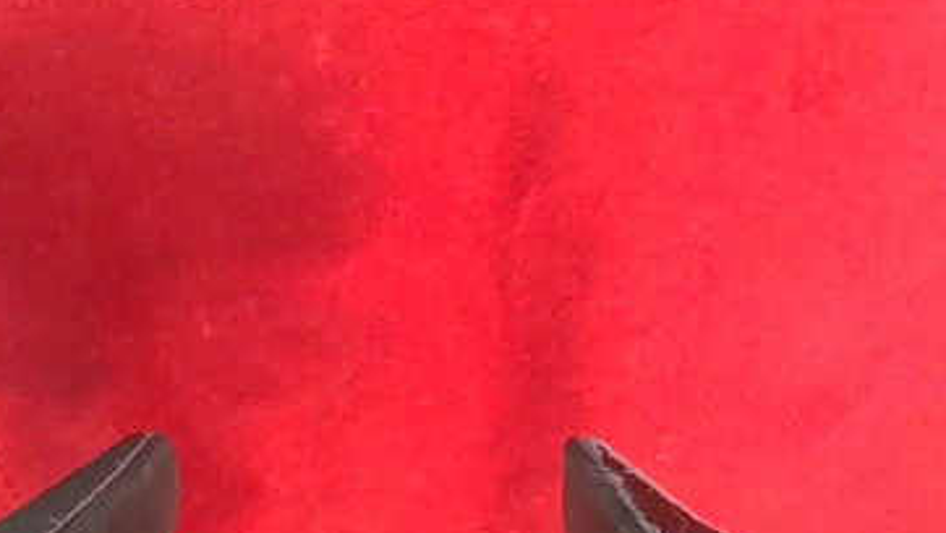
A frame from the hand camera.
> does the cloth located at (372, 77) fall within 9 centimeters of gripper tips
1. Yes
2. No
1. Yes
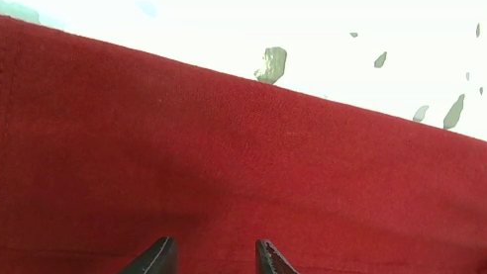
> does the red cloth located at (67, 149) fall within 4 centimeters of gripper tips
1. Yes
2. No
2. No
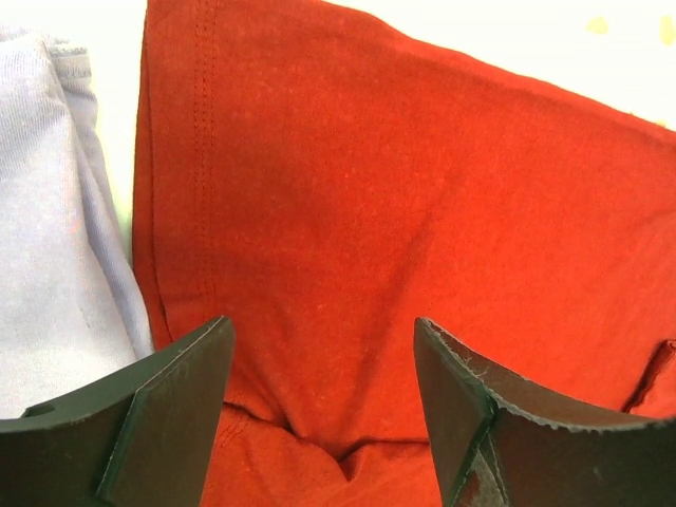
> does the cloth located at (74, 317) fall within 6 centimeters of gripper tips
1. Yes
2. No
2. No
